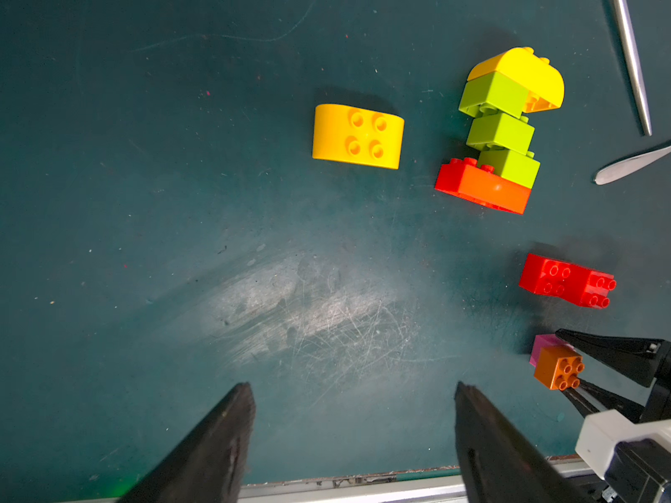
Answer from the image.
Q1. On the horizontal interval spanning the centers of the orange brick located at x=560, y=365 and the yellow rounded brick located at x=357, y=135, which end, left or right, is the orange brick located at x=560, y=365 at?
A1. Right

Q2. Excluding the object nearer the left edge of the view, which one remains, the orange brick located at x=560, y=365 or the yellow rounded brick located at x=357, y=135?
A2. The orange brick

